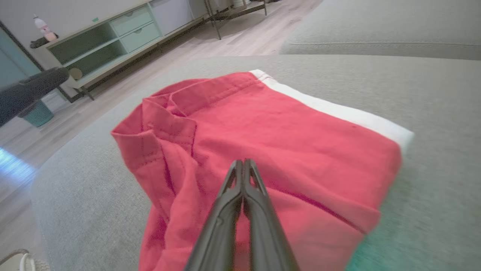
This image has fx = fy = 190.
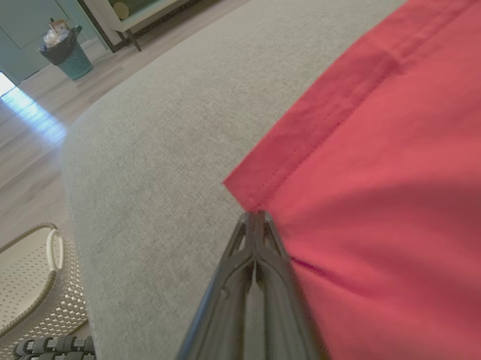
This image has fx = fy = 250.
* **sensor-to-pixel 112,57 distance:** 1886 mm
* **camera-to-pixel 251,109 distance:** 174 mm
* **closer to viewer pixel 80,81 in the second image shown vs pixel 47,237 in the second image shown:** pixel 47,237 in the second image shown
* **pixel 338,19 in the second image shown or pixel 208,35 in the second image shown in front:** pixel 338,19 in the second image shown
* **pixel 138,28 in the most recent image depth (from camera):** 1814 mm
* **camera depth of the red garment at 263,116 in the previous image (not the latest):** 141 mm
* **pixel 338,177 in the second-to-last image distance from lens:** 103 mm
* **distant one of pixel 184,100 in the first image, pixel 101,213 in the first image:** pixel 101,213 in the first image
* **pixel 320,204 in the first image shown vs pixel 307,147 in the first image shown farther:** pixel 307,147 in the first image shown
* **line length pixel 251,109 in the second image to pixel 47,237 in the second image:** 539 mm
